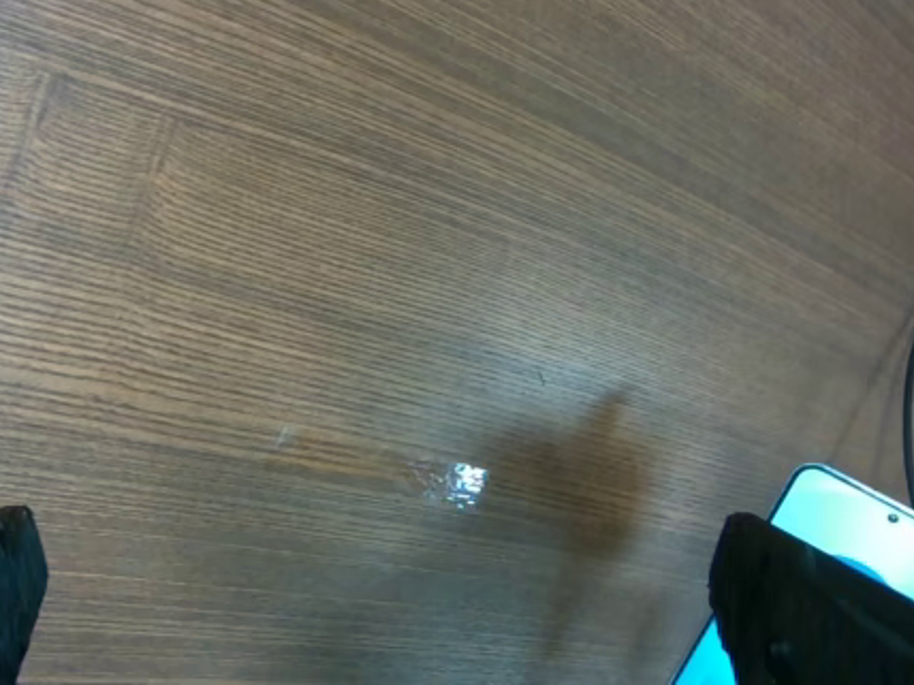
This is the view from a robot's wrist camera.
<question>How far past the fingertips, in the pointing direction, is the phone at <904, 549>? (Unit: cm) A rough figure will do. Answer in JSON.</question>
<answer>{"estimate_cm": 10}</answer>
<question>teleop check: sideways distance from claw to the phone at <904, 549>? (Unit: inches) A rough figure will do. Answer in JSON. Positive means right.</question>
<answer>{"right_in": 7}</answer>
